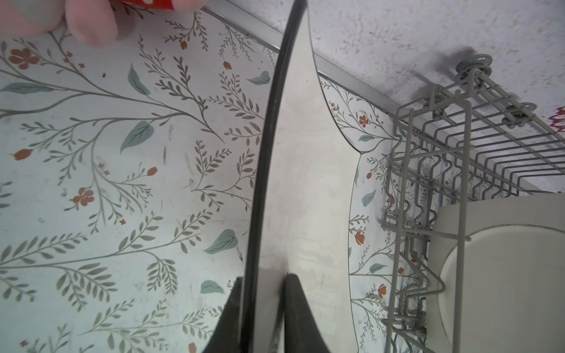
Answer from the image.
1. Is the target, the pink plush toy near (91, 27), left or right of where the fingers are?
left
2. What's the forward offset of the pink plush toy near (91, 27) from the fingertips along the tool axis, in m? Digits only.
0.108
